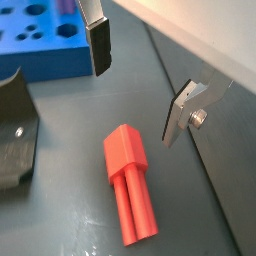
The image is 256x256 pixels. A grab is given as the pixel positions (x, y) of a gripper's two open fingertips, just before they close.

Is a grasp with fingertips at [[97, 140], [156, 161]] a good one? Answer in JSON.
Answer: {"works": true}

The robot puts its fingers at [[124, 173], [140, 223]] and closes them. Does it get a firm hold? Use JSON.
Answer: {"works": false, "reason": "too_narrow"}

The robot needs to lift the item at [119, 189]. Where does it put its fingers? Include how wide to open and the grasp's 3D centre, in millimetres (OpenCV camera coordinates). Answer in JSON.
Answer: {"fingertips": [[94, 165], [157, 168]], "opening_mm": 84, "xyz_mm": [2, 39, 208]}

